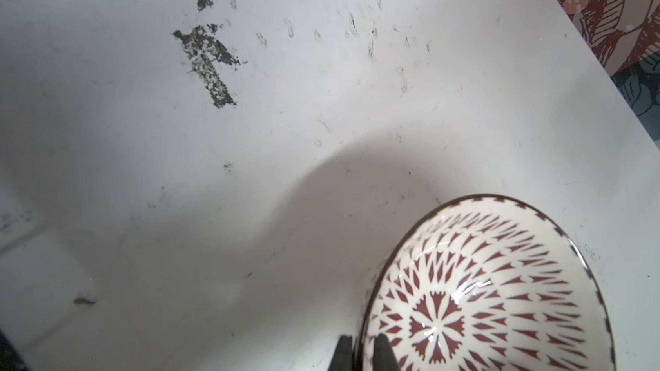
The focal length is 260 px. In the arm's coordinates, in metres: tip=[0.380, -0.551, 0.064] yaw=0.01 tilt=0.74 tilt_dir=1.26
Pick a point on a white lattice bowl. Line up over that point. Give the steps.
White lattice bowl: pixel (486, 308)
Going straight down, the gripper lands at: (333, 321)
Error right in the picture ≈ 0.078 m
Error up in the picture ≈ 0.006 m
Picture right, in the arm's axes = (cos(yaw), sin(yaw)) = (cos(0.01), sin(0.01)) = (1.000, 0.010)
Picture up, in the arm's axes = (-sin(yaw), cos(yaw)) = (-0.010, 1.000)
Move = error right * picture right + error up * picture up = 0.078 * (1.000, 0.010) + 0.006 * (-0.010, 1.000) = (0.078, 0.007) m
Target = tip + move = (0.380, -0.551) + (0.078, 0.007) = (0.458, -0.544) m
Length of the move = sqrt(0.078^2 + 0.007^2) = 0.078 m
Already lined up (within 0.02 m)? 0.078 >= 0.02, so no
